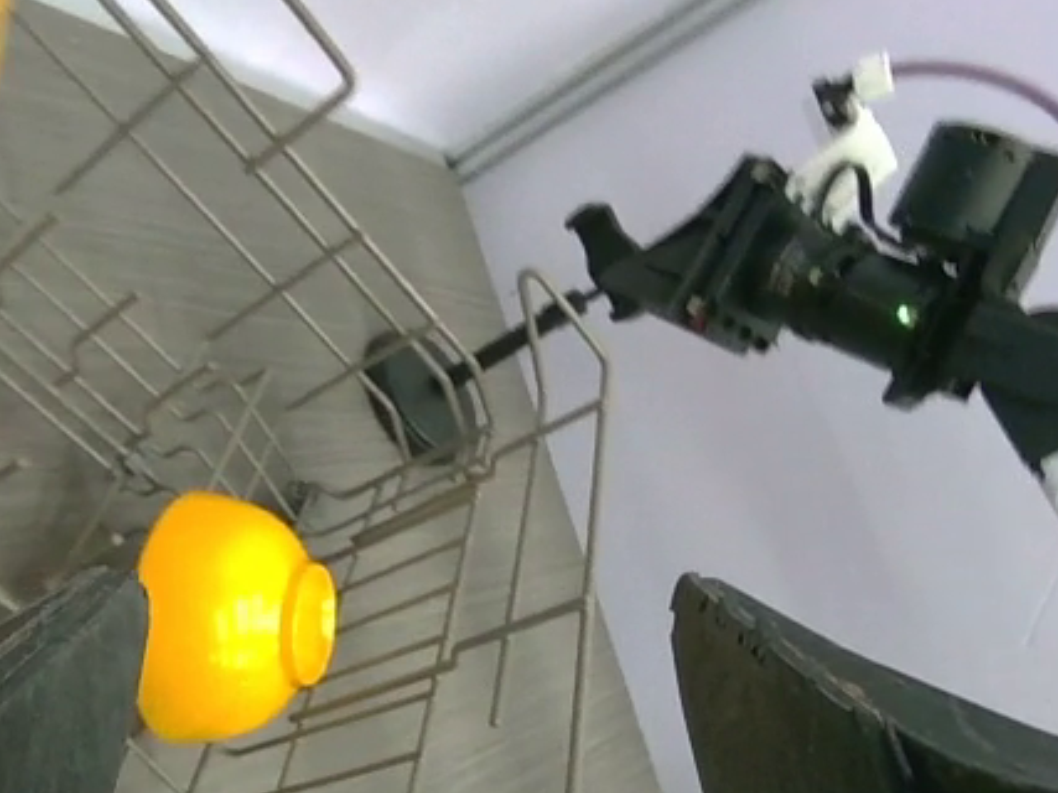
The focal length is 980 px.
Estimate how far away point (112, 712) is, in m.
0.13
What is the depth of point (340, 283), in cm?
73.4
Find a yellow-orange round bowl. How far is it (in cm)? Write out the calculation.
Location: (241, 600)
Opposite edges: (237, 501), (237, 734)
Size in pixels = 734 - 501 = 233 px
Real size ≈ 9.6 cm
Depth = focal length · real size / size in pixels = 980 · 9.6 / 233 = 40.4 cm
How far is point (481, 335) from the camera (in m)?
0.88
